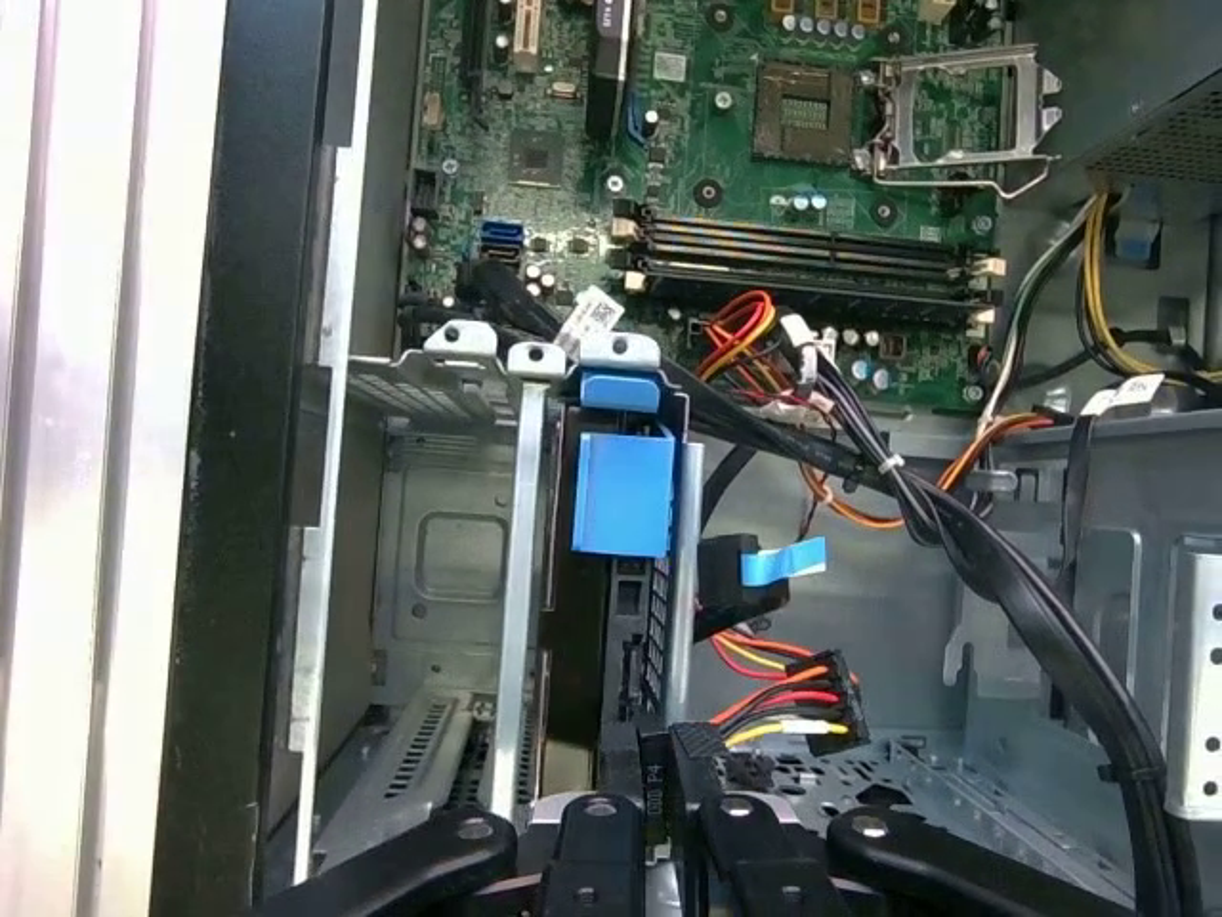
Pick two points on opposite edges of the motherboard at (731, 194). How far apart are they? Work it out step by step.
True size ≈ 24.3 cm
Edge pixels: (409, 181), (995, 206)
Size in the image = sqrt((995 - 409)^2 + (206 - 181)^2) = 587 px
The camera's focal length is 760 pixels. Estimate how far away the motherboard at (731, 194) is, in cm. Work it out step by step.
Depth = focal length * true size / size in the image = 760 * 24.3 / 587 = 31.5 cm
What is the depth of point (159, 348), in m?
0.312
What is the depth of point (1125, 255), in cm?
33.5
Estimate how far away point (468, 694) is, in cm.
30.6
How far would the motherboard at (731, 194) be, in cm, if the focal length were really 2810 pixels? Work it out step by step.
Depth = focal length * true size / size in the image = 2810 * 24.3 / 587 = 116.3 cm
